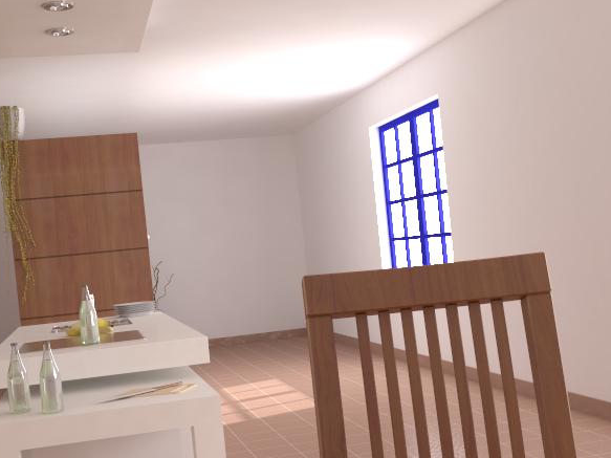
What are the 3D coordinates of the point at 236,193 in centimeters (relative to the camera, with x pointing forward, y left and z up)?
(1138, 85, 43)

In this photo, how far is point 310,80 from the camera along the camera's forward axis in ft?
26.0

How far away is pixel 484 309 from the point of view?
651 centimetres

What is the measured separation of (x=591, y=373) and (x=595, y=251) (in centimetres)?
71

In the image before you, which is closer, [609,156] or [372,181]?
[609,156]

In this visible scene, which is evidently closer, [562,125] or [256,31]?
[562,125]

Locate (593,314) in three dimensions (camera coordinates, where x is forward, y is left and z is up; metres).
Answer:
(5.12, -1.59, -0.47)

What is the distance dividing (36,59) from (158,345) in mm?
3340

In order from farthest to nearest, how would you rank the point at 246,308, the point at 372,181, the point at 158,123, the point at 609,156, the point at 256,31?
the point at 246,308 > the point at 158,123 > the point at 372,181 > the point at 256,31 > the point at 609,156

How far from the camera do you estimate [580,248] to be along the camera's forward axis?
5.20 meters

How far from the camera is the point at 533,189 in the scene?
5.67 metres

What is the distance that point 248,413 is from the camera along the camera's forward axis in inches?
249

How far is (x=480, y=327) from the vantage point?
1.25m

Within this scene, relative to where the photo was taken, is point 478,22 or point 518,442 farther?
point 478,22

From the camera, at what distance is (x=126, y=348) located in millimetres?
3420

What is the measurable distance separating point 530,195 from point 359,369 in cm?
283

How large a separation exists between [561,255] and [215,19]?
2.47 metres

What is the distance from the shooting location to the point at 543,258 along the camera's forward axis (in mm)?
1255

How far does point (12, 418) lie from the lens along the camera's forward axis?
2941mm

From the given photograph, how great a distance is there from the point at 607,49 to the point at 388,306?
396 cm

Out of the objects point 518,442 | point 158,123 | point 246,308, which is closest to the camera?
point 518,442

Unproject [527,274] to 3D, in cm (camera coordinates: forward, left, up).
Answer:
(125, -30, -6)

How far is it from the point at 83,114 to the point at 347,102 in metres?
2.56
